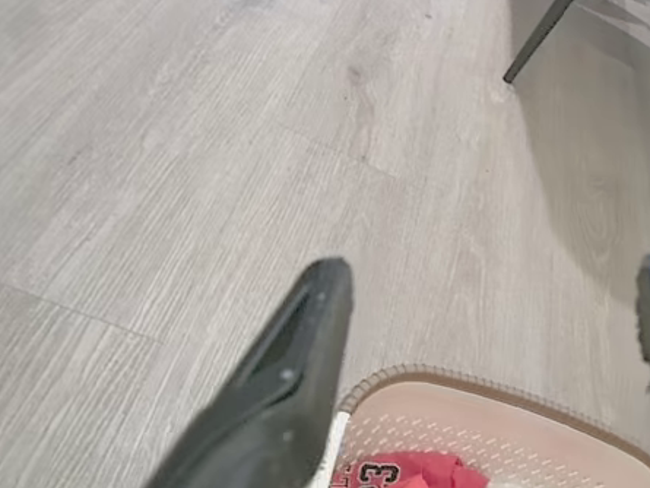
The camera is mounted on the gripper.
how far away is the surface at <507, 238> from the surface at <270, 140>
30.0 centimetres
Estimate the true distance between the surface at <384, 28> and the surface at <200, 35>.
28.4 centimetres
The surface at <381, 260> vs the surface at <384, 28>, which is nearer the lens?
the surface at <381, 260>
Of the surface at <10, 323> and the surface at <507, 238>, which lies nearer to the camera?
the surface at <10, 323>
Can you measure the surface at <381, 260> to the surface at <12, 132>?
36.3 centimetres
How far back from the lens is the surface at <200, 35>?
90.1 centimetres
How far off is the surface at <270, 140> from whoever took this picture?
82.9 centimetres
